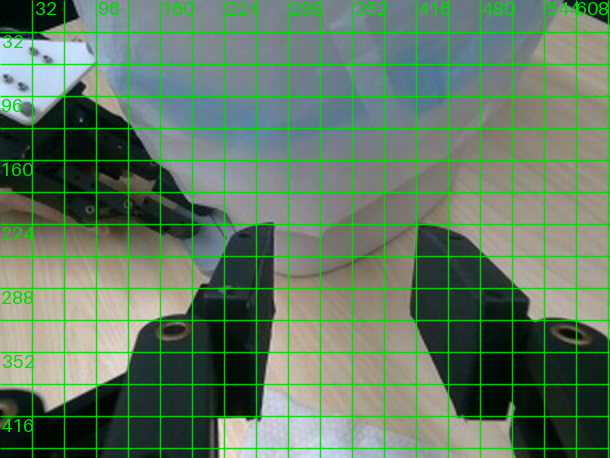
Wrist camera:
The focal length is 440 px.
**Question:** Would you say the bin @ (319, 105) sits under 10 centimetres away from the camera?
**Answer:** no

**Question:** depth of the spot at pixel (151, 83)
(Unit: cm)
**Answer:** 16.4 centimetres

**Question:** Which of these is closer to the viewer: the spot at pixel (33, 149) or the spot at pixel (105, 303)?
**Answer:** the spot at pixel (33, 149)

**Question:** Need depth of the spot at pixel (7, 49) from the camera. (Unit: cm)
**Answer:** 21.1 centimetres

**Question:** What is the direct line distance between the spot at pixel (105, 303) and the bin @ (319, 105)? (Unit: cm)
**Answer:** 22.2 centimetres

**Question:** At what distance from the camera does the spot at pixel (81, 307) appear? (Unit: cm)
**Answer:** 29.5 centimetres

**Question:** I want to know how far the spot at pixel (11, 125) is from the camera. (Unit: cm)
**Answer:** 24.4 centimetres

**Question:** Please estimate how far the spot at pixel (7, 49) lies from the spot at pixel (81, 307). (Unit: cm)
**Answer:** 16.5 centimetres

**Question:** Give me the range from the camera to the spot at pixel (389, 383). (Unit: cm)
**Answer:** 24.7 centimetres

